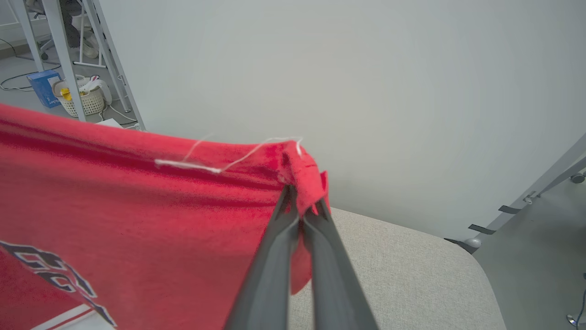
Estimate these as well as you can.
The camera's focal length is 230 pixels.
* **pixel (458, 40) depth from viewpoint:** 363 mm.
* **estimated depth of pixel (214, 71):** 562 mm.
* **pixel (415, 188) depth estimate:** 559 mm.
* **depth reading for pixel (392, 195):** 597 mm.
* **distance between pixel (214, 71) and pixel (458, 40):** 510 mm.
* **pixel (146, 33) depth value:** 565 mm.
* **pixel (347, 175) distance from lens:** 609 mm.
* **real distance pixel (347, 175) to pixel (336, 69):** 276 mm.
